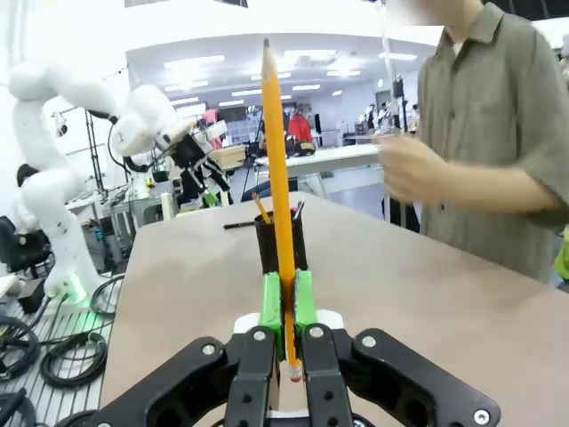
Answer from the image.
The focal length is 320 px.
[request] Point to a pencil, then give the depth in cm.
[reply] x=277, y=179, 12 centimeters
[request] Point x=508, y=333 is less than 57 centimeters from camera, true? Return a boolean.
[reply] true
